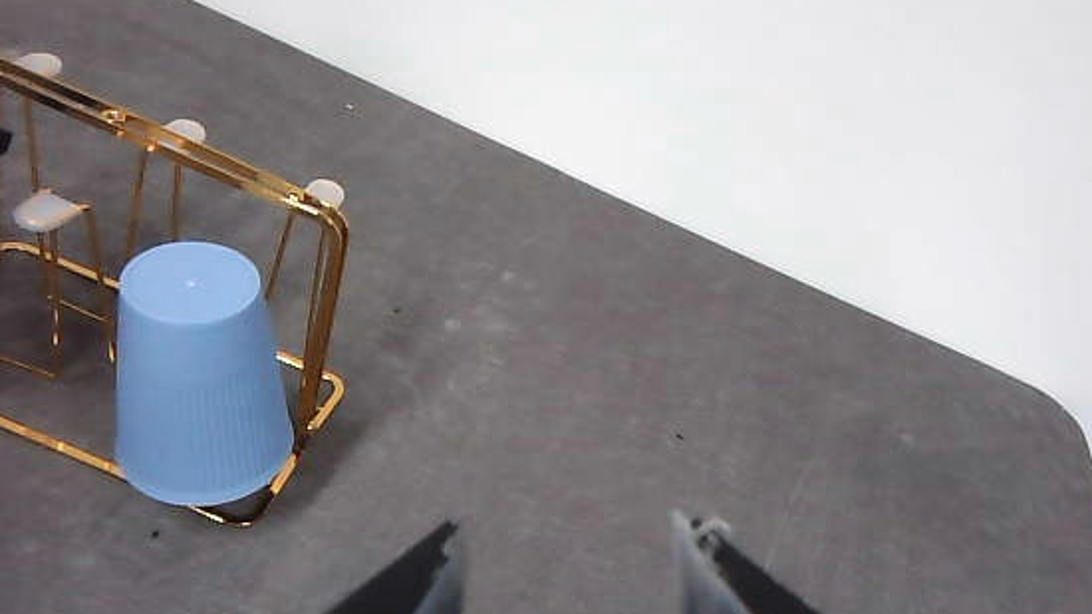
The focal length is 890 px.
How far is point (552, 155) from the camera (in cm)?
85.3
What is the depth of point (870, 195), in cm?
80.2
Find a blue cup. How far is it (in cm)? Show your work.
Pixel: (203, 414)
Edges: (204, 243), (204, 503)
Span in the image = 503 − 243 = 260 px
Physical span ≈ 12.5 cm
Distance = focal length × physical span ÷ span in the image = 890 × 12.5 ÷ 260 = 42.8 cm
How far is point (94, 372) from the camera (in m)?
0.511
